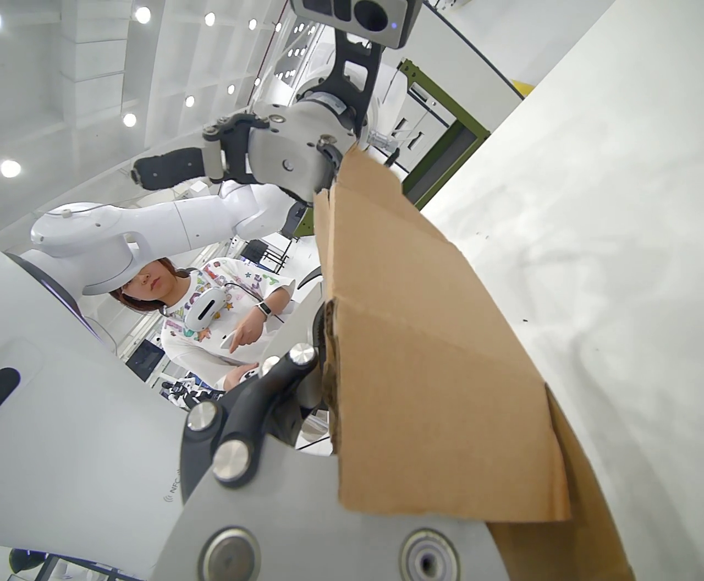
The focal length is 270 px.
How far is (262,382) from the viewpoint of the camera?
76 mm

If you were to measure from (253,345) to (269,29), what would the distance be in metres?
6.477

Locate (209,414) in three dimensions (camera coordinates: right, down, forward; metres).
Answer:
(-0.037, 0.036, 0.065)

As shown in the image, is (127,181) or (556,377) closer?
(556,377)

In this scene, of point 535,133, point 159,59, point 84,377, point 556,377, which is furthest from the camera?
point 159,59

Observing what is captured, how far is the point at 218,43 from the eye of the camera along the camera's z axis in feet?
13.779

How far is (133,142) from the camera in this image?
4.044m

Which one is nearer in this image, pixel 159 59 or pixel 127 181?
pixel 159 59

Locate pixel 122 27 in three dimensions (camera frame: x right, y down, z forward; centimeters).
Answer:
(-308.1, -330.7, 306.5)

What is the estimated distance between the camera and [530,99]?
1.212 feet

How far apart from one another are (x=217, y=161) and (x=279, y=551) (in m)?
0.189

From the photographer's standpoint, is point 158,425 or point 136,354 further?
point 136,354

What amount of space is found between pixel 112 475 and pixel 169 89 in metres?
5.603

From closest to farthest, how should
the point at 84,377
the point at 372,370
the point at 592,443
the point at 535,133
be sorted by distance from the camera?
the point at 372,370, the point at 592,443, the point at 84,377, the point at 535,133

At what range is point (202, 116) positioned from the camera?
4.834 m

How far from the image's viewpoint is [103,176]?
3.771 meters

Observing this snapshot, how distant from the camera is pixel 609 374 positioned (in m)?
0.162

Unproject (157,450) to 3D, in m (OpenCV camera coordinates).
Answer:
(-0.257, 0.235, 0.321)

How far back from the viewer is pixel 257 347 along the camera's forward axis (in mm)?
827

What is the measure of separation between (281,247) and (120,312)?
9.351 ft

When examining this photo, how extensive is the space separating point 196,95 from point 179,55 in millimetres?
716

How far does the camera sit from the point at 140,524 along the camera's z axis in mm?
275

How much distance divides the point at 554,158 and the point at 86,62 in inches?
204.08
